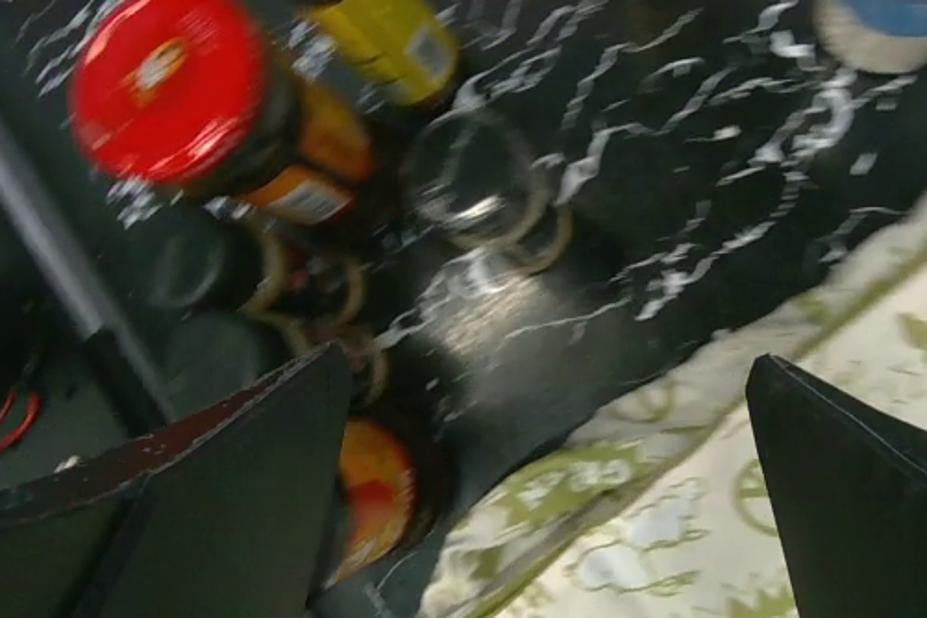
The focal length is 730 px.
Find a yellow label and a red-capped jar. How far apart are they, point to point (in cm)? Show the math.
Yellow label: pixel (383, 24), depth: about 28.2 cm
Red-capped jar: pixel (191, 104), depth: about 22.3 cm
Offset in the image plane: about 6.4 cm
Depth offset = 28.2 - 22.3 = 5.9 cm
Distance = sqrt(offset in the image plane^2 + depth offset^2) = sqrt(6.4^2 + 5.9^2) = 8.7 cm
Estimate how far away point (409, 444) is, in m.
0.307
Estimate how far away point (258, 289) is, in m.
0.268
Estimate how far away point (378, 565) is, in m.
0.329
